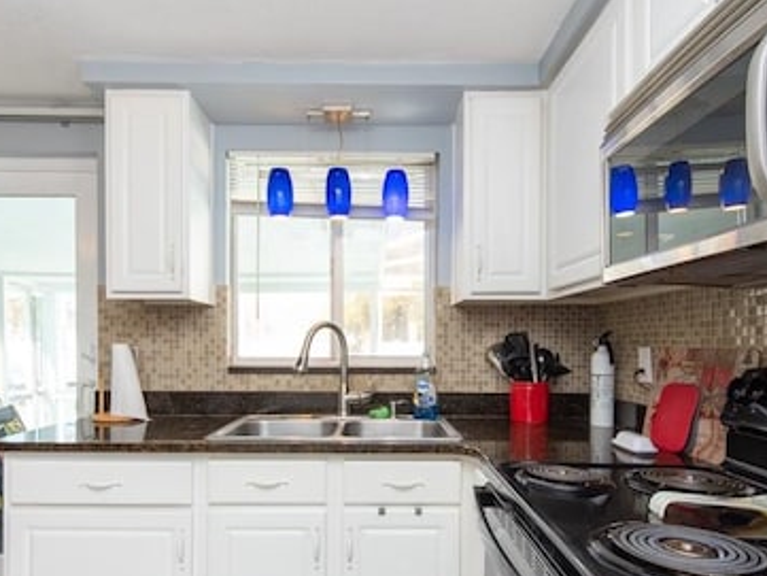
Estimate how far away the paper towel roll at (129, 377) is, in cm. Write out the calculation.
Edge pixels: (127, 344), (129, 419)
Actual span ≈ 29.9 cm
Span in pixels = sqrt((129 - 127)^2 + (419 - 344)^2) = 75 px
Focal length ≈ 590 px
Depth = focal length * actual span / span in pixels = 590 * 29.9 / 75 = 235.2 cm
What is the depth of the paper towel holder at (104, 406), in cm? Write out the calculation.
Edge pixels: (90, 419), (143, 420)
Actual span ≈ 20.7 cm
Span in pixels = sqrt((143 - 90)^2 + (420 - 419)^2) = 53 px
Depth = focal length * actual span / span in pixels = 590 * 20.7 / 53 = 230.4 cm
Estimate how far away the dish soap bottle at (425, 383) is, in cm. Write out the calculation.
Edge pixels: (426, 355), (426, 420)
Actual span ≈ 26.6 cm
Span in pixels = 420 - 355 = 65 px
Depth = focal length * actual span / span in pixels = 590 * 26.6 / 65 = 241.4 cm
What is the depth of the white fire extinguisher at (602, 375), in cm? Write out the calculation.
Edge pixels: (603, 332), (603, 430)
Actual span ≈ 36.9 cm
Span in pixels = 430 - 332 = 98 px
Depth = focal length * actual span / span in pixels = 590 * 36.9 / 98 = 222.2 cm
